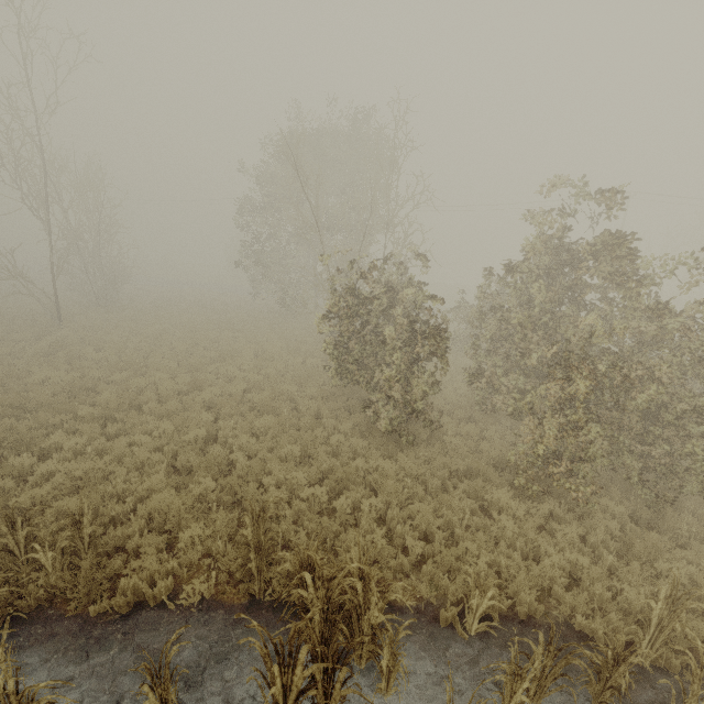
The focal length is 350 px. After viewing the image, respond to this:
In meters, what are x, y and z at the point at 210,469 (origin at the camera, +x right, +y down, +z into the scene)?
(-3.26, 2.70, 8.12)

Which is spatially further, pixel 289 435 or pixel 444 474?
pixel 289 435

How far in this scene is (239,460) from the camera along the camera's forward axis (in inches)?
342

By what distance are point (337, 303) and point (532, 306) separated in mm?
5455

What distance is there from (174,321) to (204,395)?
13228 millimetres

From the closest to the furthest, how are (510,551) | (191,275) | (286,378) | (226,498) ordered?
(510,551) < (226,498) < (286,378) < (191,275)

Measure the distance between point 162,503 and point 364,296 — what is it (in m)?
6.77

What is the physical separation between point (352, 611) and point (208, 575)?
9.33 ft

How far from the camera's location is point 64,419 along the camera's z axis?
32.1ft

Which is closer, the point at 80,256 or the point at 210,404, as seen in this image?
the point at 210,404

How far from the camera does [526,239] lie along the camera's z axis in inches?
345

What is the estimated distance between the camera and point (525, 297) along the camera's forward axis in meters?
10.4

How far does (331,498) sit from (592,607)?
4.97m

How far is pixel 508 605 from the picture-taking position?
5.62 meters

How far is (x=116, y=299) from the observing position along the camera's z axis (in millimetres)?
27391

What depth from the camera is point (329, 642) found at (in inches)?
183

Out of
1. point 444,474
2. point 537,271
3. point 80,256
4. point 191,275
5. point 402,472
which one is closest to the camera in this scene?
point 402,472

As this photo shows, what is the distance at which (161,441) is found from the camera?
9.13 meters

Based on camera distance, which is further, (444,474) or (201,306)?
(201,306)

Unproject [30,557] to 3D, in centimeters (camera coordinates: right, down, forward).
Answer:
(-510, 325, 557)

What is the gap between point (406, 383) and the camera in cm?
932

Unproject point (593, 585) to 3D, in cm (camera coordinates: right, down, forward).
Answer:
(409, 396, 596)
